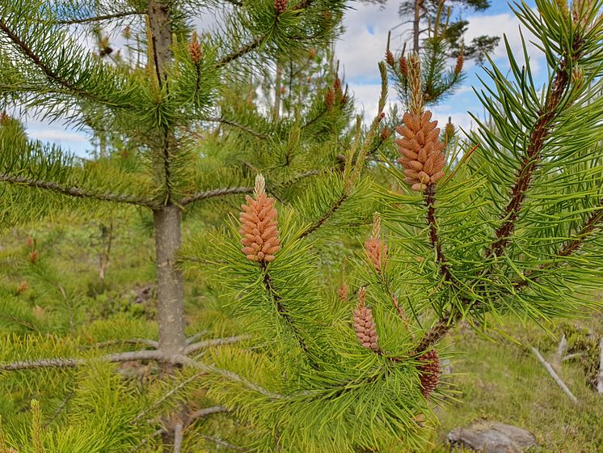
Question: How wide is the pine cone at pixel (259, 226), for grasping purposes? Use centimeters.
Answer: About 2.1 cm, judging by the image.

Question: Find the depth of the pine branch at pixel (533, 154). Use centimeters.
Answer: 22.2 cm, roughly.

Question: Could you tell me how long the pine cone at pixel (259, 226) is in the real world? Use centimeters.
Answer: Estimated 5.1 cm.

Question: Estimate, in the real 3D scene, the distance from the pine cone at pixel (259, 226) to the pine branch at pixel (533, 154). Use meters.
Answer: Looks like 0.154 m.

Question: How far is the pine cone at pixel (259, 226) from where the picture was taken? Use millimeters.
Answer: I'd estimate 250 mm.

